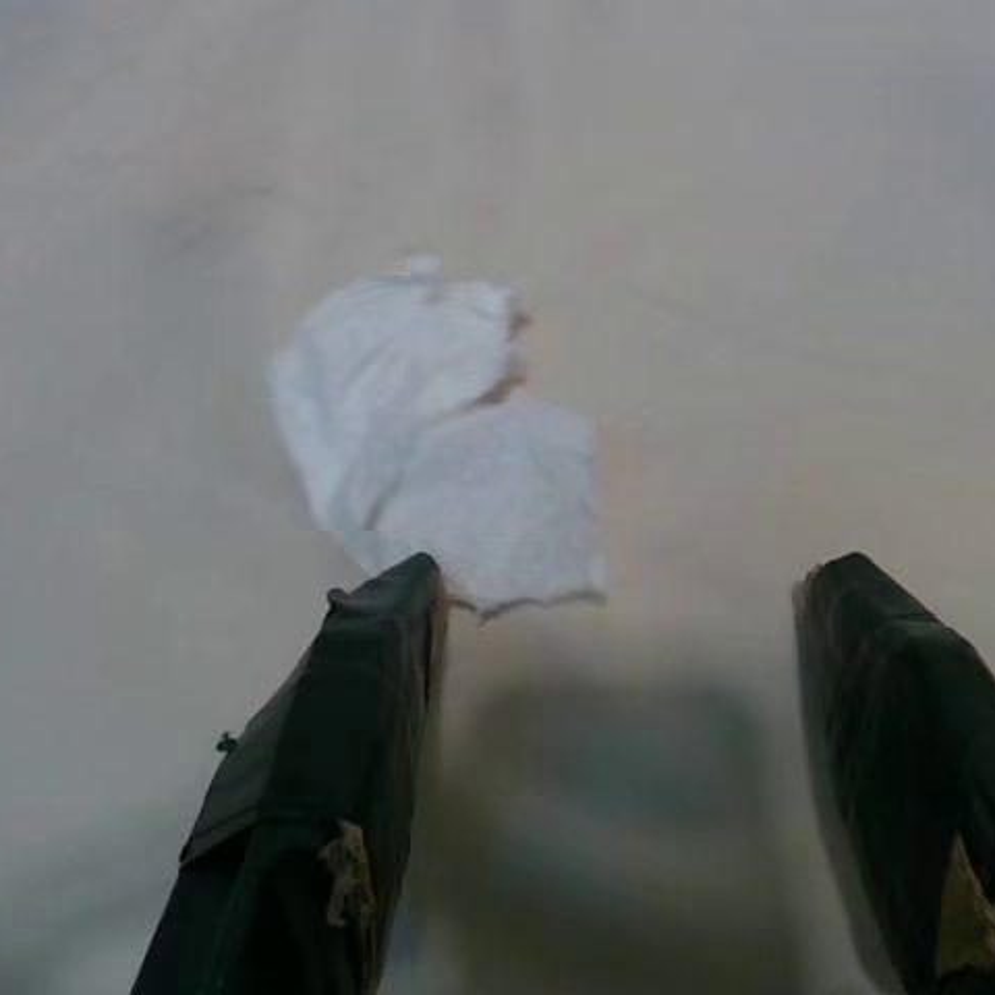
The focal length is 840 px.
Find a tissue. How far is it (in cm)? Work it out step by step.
Position in the image: (430, 446)
Edge pixels: (312, 507), (557, 406)
Span in pixels = sqrt((557 - 312)**2 + (507 - 406)**2) = 265 px
Actual span ~ 3.8 cm
Distance from the camera = focal length * actual span / span in pixels = 840 * 3.8 / 265 = 12.0 cm
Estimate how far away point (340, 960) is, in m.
0.07
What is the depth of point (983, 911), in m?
0.06
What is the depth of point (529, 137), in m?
0.16
